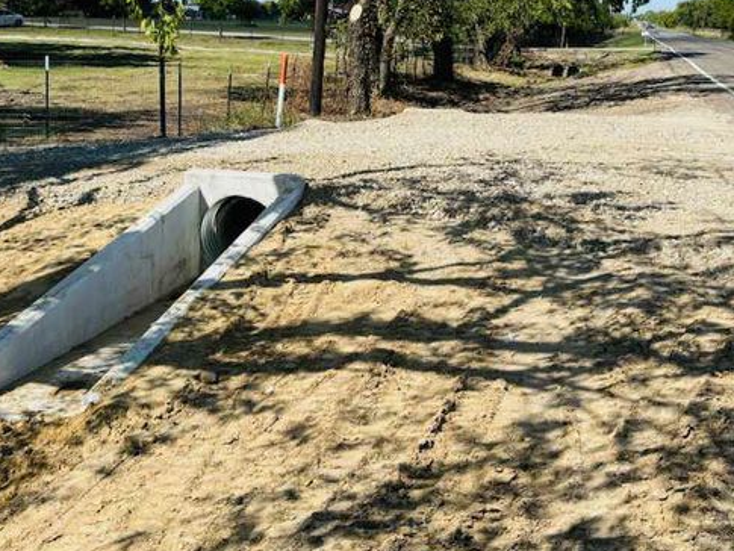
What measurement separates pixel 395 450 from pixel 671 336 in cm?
183

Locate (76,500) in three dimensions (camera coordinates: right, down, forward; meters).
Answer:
(-1.43, 1.09, 4.45)

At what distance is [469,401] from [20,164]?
25.6ft

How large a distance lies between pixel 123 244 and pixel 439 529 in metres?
4.79

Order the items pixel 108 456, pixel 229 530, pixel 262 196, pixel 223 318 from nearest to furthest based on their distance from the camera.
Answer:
pixel 229 530, pixel 108 456, pixel 223 318, pixel 262 196

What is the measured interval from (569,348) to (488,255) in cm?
173

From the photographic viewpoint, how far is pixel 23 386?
6040 mm

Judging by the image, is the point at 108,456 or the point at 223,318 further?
the point at 223,318

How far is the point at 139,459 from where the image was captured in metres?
4.72

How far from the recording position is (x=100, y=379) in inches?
224

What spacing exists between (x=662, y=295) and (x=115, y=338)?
4.47 m

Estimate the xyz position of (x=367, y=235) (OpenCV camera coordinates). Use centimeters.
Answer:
(1, -36, 736)

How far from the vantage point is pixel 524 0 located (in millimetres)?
19634

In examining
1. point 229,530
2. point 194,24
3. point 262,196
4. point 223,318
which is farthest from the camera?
point 194,24

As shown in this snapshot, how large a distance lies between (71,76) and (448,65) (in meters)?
12.7

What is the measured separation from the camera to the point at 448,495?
397 centimetres

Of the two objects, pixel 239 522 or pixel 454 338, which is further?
pixel 454 338

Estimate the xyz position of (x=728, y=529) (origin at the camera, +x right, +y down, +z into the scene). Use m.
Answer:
(1.41, 0.97, 3.38)

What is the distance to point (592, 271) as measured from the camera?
6157 millimetres

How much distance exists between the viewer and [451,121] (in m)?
13.6

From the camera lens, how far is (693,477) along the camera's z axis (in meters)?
3.74

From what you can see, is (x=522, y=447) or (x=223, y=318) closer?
(x=522, y=447)

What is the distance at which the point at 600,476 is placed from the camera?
3913 mm
